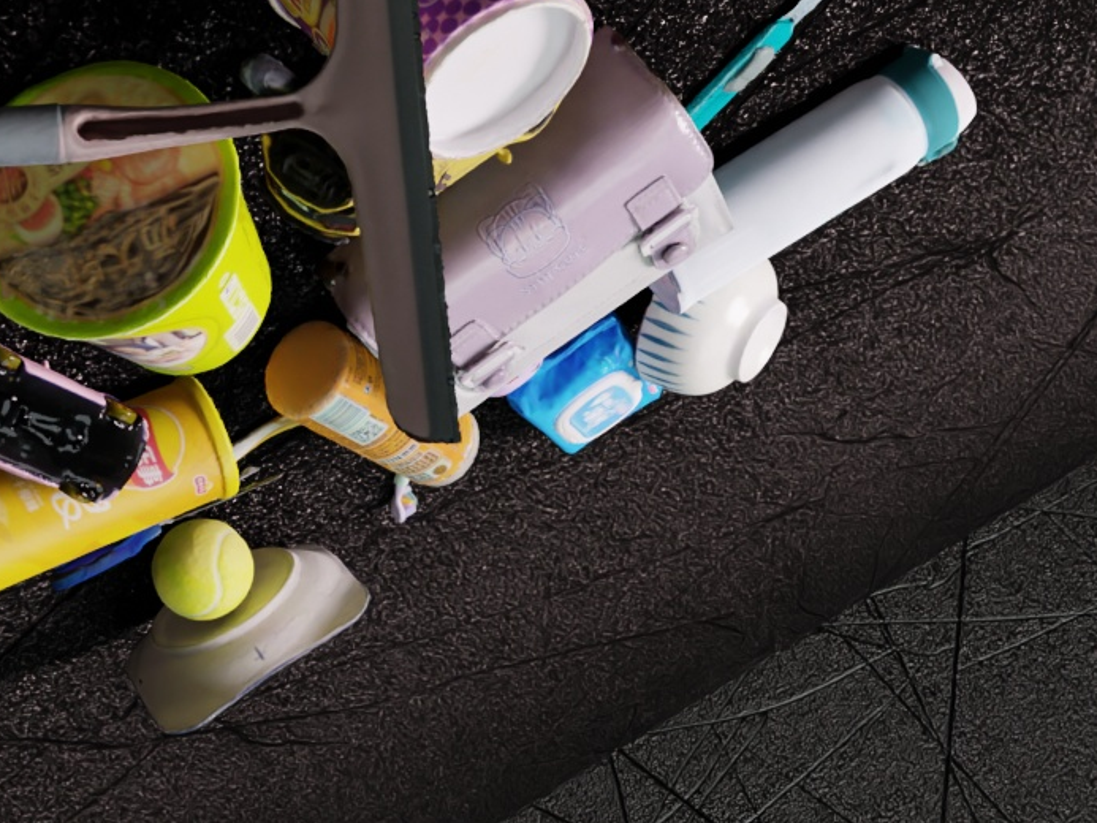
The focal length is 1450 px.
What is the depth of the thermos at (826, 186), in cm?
91.1
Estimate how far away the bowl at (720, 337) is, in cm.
98.3
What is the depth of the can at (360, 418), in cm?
85.2
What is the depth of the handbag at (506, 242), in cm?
77.2
